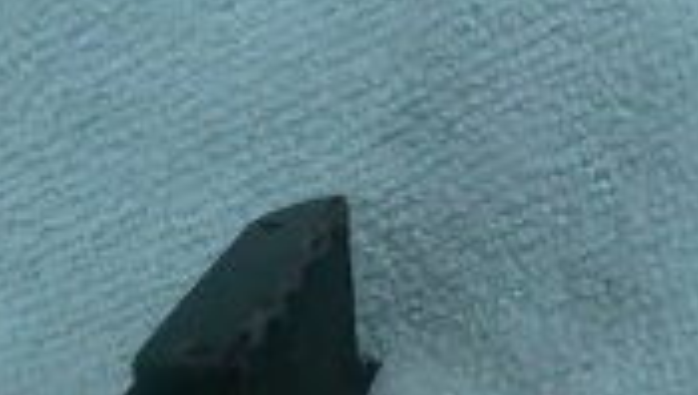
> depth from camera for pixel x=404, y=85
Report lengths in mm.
103
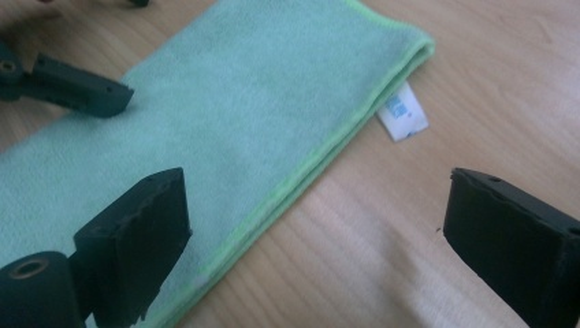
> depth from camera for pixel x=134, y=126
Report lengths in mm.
152
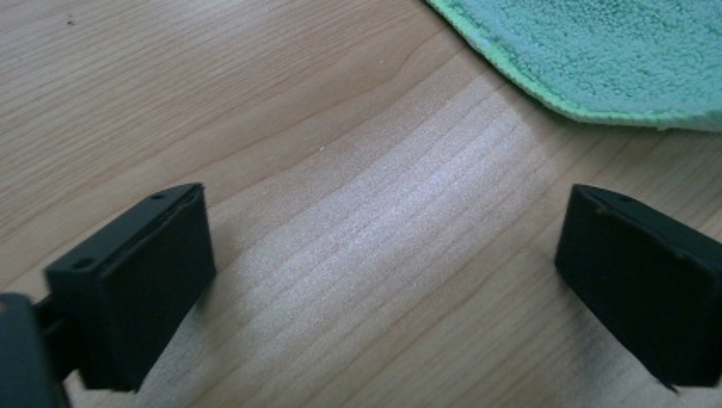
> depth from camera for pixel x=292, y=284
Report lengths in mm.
97
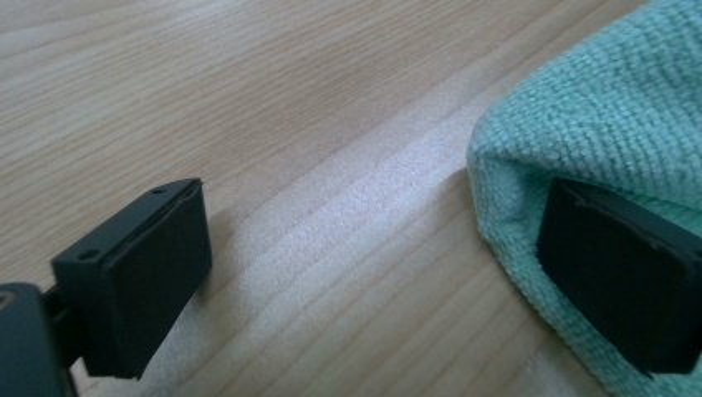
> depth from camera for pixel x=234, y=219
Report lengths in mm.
102
